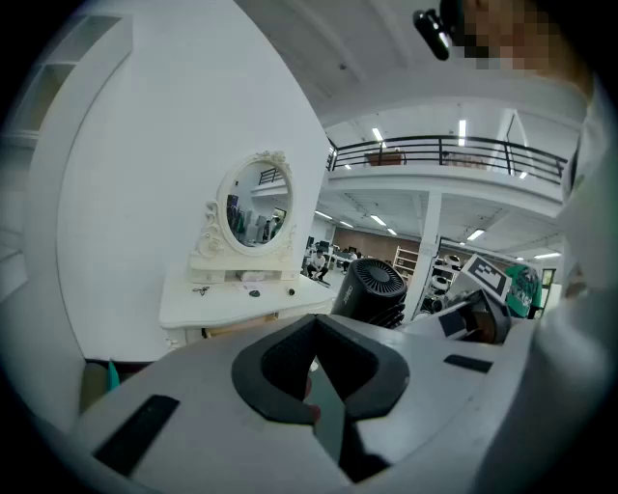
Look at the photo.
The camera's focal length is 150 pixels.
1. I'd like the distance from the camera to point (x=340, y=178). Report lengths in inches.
134.0in
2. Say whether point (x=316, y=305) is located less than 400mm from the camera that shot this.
no
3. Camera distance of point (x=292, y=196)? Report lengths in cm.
102.5cm
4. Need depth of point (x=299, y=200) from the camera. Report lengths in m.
1.091m
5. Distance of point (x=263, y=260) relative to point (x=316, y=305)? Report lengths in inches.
18.0in
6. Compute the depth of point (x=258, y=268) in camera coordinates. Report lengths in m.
0.840m
